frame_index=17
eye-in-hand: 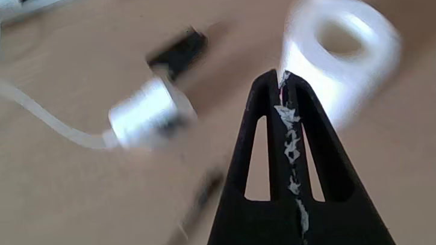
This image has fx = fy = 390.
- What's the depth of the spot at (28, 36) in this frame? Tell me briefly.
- Roughly 432mm from the viewpoint.
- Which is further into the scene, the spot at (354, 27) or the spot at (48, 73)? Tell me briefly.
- The spot at (48, 73).
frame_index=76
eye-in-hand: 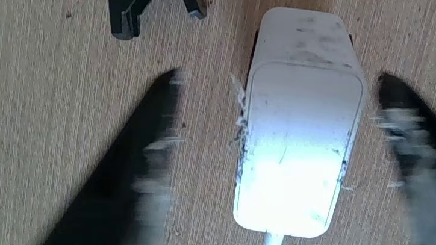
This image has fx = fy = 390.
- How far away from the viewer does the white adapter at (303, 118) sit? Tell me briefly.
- It's 89mm away.
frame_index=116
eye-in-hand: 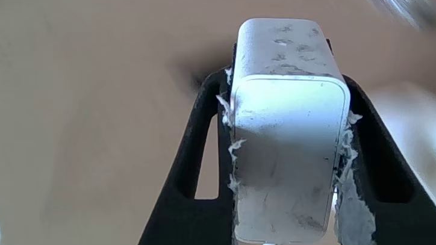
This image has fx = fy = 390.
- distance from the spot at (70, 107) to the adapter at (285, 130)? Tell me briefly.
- They're about 225mm apart.
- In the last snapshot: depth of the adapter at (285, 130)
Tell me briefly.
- 101mm, roughly.
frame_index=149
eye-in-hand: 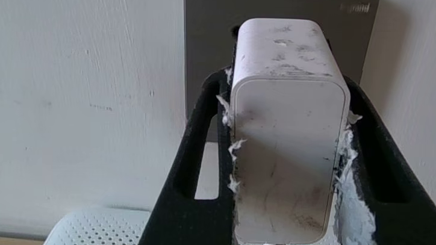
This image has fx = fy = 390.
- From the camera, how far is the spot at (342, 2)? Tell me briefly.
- I'd estimate 167mm.
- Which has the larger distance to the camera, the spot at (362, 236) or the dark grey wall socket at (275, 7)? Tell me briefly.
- Looks like the dark grey wall socket at (275, 7).
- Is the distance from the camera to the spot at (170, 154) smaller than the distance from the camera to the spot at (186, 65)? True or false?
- false
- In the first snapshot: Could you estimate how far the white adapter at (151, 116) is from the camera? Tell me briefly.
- Close to 343mm.
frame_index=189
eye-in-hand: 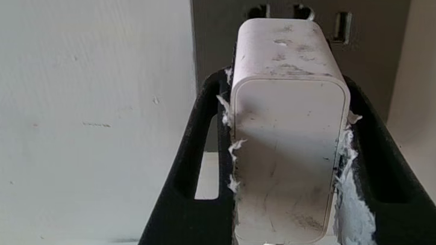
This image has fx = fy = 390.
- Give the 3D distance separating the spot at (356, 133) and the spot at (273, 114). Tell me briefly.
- About 21mm, straight-line.
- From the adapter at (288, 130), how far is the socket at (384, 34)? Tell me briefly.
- Estimated: 83mm.
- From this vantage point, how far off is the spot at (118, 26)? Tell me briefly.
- Its depth is about 165mm.
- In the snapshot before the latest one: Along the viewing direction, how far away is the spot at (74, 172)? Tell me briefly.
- 253mm from the camera.
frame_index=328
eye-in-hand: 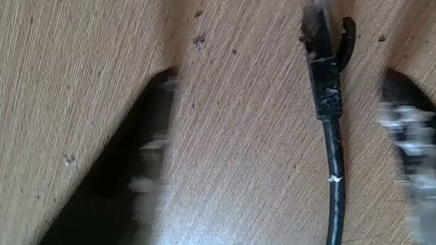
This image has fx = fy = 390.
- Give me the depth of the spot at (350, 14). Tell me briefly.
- I'd estimate 110mm.
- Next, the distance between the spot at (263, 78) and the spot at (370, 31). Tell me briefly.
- Around 36mm, point to point.
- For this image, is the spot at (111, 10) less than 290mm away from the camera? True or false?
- true
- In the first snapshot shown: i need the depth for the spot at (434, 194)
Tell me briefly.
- 337mm or so.
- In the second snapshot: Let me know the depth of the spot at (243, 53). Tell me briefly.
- About 147mm.
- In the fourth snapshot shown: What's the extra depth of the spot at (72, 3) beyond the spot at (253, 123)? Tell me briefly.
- The spot at (72, 3) sits 92mm further back.
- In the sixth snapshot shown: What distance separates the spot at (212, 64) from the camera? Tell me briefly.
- Depth: 124mm.
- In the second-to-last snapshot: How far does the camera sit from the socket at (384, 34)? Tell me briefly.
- The socket at (384, 34) sits about 152mm away.
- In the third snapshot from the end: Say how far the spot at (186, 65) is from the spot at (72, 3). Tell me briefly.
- About 63mm.
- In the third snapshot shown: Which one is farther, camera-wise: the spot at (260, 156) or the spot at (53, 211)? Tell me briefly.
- The spot at (53, 211), it's more distant.
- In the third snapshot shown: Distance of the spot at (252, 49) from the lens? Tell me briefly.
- Close to 109mm.
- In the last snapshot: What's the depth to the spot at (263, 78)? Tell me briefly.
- Depth: 124mm.
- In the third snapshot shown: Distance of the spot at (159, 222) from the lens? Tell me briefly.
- Looks like 78mm.
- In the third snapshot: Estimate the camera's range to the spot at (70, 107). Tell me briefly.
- That's 289mm.
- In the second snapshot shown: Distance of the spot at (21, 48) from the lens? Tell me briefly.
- Roughly 159mm.
